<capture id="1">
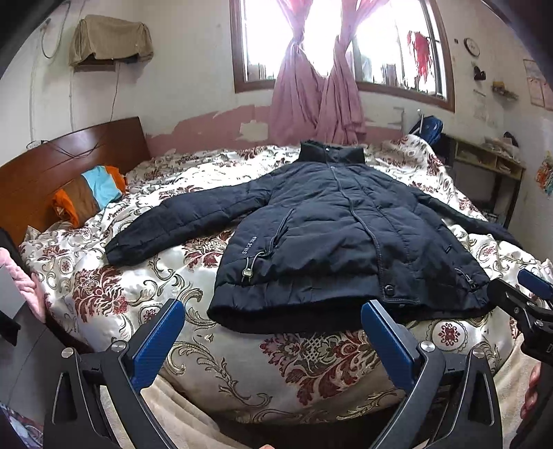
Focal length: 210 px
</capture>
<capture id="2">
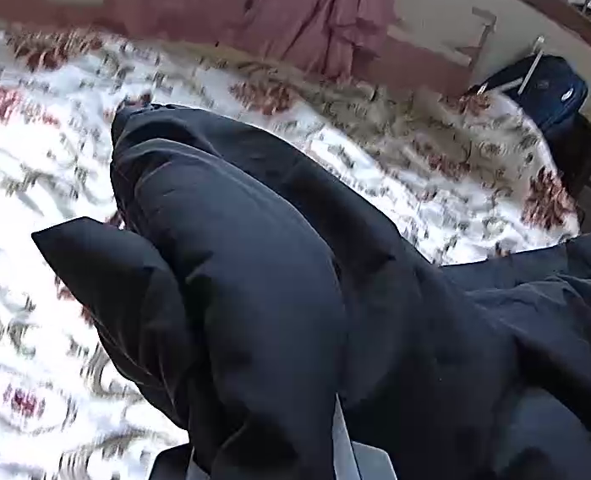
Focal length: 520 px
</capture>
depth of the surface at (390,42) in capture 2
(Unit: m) 1.355
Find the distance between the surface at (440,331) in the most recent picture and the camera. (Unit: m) 0.155
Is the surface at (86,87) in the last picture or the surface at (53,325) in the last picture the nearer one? surface at (53,325) in the last picture
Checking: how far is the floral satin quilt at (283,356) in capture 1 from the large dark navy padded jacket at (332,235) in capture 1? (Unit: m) 0.182
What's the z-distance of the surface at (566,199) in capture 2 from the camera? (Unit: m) 1.027
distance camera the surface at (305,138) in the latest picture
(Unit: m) 0.880
